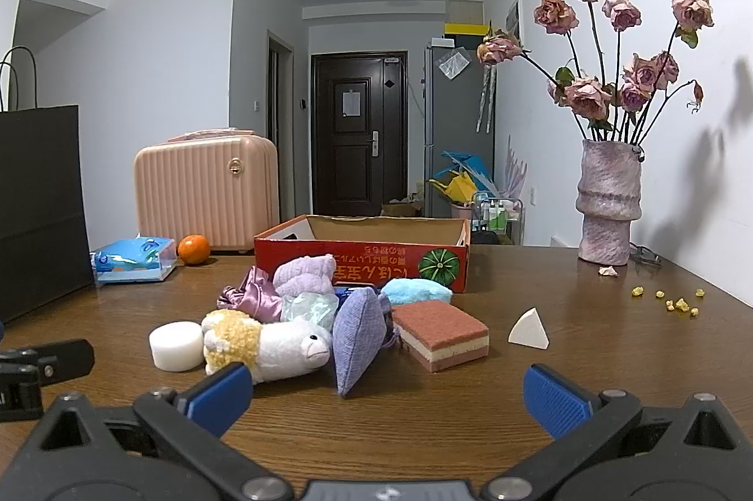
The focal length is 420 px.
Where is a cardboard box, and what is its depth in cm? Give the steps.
Location: (374, 251)
Edges: (254, 241), (467, 256)
Span in the image = √((467 - 254)² + (256 - 241)²) = 214 px
Physical span ≈ 32.7 cm
Depth = focal length × physical span / span in the image = 420 × 32.7 / 214 = 64.2 cm
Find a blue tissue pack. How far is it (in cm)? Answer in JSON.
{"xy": [136, 259], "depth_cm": 62.8}
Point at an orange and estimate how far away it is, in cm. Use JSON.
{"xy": [193, 249], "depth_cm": 73.8}
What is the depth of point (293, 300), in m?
0.441
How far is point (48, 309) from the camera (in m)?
0.509
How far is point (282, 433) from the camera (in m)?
0.300
